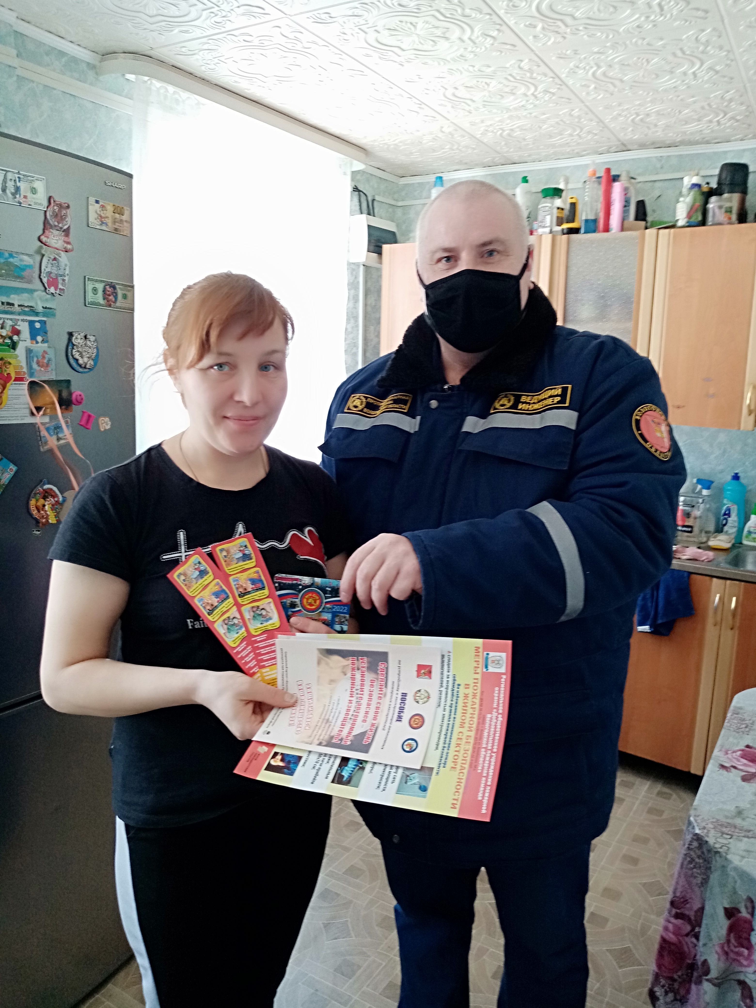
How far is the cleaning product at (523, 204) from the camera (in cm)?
328.4
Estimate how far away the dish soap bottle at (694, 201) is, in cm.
287.2
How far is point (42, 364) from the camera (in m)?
1.49
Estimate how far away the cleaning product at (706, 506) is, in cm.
307.1
